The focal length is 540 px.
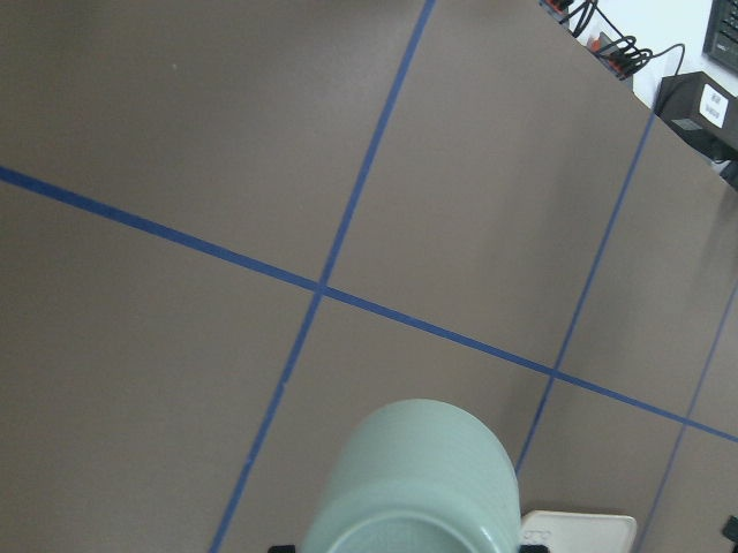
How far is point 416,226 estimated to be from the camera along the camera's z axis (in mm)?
586

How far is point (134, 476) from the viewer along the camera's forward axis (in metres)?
0.476

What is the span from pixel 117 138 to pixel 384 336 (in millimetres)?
324

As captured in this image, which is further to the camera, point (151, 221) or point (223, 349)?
point (223, 349)

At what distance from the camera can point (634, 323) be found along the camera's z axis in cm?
82.7

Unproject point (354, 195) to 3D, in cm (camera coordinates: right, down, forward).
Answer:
(-1.5, -8.4, 54.1)

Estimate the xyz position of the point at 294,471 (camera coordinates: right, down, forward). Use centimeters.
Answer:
(-7.8, 20.2, 56.0)

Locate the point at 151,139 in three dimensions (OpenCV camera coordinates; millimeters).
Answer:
(-178, -114, 439)

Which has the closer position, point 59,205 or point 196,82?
point 59,205

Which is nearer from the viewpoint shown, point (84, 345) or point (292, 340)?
point (84, 345)

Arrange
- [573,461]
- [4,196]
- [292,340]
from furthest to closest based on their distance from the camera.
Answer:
[573,461] → [292,340] → [4,196]

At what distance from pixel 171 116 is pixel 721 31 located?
3.305 feet

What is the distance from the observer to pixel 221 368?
499 millimetres

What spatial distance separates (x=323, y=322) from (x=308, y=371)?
0.174 feet

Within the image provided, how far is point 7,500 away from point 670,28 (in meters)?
1.100

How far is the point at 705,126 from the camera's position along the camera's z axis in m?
0.907

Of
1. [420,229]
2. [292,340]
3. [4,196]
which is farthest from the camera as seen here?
[420,229]

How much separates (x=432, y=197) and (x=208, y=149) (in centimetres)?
24.7

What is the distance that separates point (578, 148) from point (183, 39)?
496 mm

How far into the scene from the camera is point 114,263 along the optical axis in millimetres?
440

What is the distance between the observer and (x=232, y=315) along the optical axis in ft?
1.628

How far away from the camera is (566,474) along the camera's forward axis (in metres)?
0.805

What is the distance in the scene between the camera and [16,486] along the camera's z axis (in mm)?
430
